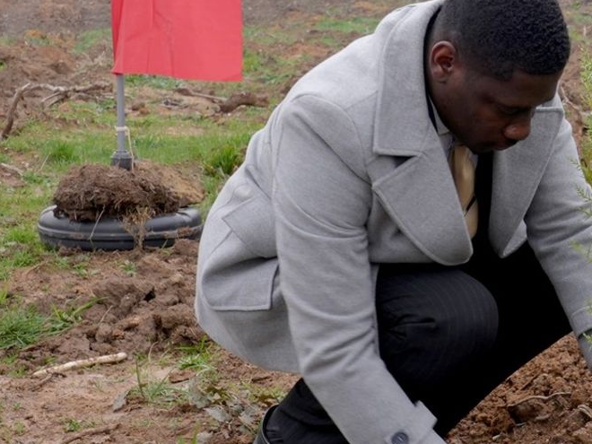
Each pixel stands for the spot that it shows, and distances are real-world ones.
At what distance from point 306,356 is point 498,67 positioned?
28.6 inches

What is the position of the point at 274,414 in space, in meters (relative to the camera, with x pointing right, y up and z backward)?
(-0.06, -0.53, -2.94)

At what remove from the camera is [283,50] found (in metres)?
16.5

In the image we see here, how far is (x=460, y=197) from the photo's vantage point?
2476 mm

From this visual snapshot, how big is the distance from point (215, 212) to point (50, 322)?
79.4 inches

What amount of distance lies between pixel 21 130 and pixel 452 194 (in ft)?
24.8

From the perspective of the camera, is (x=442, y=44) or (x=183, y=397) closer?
(x=442, y=44)

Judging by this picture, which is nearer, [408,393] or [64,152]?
[408,393]

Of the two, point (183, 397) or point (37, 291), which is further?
point (37, 291)

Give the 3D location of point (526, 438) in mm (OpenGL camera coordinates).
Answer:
(700, -656, -3187)

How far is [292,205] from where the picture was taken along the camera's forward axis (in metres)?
2.24

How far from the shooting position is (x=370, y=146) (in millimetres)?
2233

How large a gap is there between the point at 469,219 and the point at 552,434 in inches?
36.8

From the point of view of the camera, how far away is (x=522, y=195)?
2.45 metres

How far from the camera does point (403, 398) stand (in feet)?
7.30

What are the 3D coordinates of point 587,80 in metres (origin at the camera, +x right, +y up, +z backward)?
(0.60, 0.29, -2.18)

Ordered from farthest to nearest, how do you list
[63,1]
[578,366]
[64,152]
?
1. [63,1]
2. [64,152]
3. [578,366]

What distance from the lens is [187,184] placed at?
675 centimetres

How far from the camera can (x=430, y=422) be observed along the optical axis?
2.21m

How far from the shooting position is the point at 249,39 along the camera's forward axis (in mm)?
19230

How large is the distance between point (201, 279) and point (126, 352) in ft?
5.24

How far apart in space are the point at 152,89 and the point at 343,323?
10.5 m

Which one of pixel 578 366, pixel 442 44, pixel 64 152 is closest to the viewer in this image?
pixel 442 44
